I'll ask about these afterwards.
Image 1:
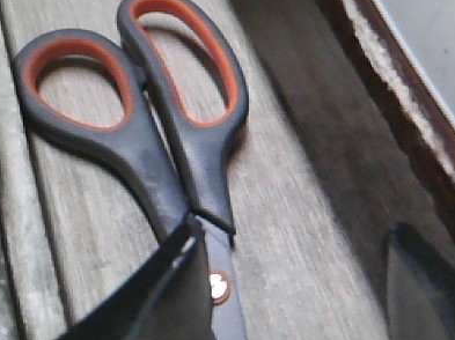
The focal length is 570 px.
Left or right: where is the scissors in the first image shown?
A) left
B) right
A) left
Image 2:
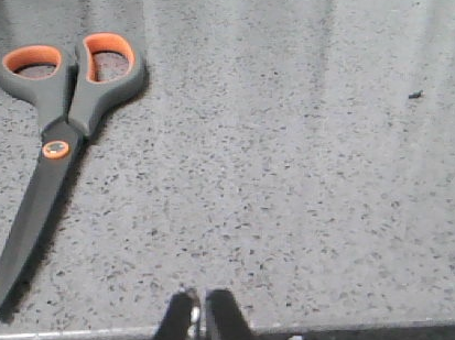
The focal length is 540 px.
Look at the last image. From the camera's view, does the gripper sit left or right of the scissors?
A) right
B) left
A) right
